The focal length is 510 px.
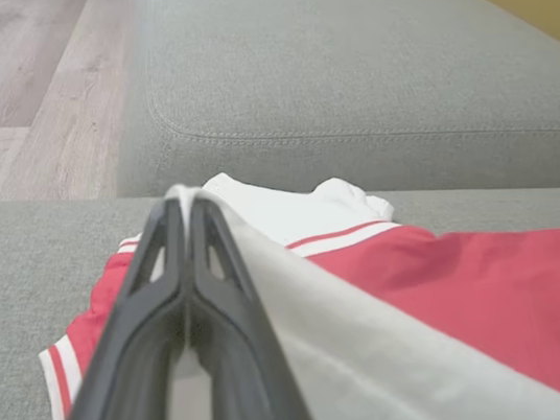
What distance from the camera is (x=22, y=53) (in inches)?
54.33

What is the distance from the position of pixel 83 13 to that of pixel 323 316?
188.5cm

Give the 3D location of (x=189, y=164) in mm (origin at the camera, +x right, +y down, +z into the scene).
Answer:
(-83, -41, 461)

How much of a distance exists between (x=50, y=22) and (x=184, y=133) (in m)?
1.447

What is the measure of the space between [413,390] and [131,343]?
0.228 feet

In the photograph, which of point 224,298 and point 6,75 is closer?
point 224,298

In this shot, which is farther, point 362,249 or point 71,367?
point 362,249

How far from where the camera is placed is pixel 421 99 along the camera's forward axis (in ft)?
1.696

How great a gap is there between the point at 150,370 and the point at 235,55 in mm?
515

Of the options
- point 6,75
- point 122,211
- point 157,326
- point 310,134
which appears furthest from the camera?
point 6,75

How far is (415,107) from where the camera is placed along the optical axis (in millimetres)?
510

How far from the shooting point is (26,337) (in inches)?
8.67

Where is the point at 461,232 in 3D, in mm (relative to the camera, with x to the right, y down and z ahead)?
(97, 12, 303)

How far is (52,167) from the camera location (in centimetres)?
95.0

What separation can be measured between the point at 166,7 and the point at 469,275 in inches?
23.17

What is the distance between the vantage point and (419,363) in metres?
0.116

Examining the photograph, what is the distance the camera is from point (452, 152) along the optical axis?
0.505 m

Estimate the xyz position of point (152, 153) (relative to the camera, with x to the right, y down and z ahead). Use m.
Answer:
(-0.122, -0.054, 0.476)

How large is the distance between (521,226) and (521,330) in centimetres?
10.3

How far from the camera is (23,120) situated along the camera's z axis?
1.080 m

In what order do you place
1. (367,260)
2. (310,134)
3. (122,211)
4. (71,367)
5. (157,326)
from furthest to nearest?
(310,134) → (122,211) → (367,260) → (71,367) → (157,326)

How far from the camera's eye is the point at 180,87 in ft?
1.672

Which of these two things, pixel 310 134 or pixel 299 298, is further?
pixel 310 134
